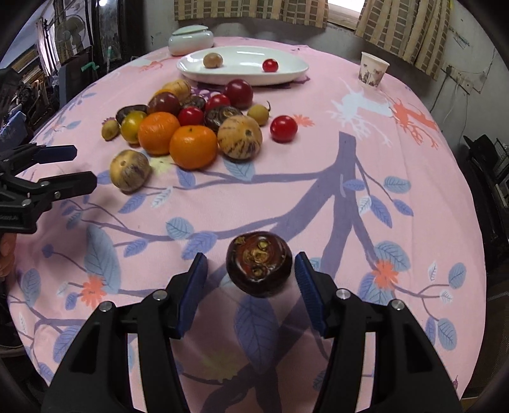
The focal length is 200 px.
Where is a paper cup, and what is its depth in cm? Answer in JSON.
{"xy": [373, 68], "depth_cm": 29.1}
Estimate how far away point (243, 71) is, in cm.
31.3
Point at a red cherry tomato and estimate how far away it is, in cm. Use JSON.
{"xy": [283, 126], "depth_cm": 18.9}
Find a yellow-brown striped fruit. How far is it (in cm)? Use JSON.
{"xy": [239, 135], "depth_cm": 16.1}
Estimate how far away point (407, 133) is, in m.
0.233
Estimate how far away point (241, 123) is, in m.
0.162
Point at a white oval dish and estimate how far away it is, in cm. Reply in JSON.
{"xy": [242, 62], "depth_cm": 34.5}
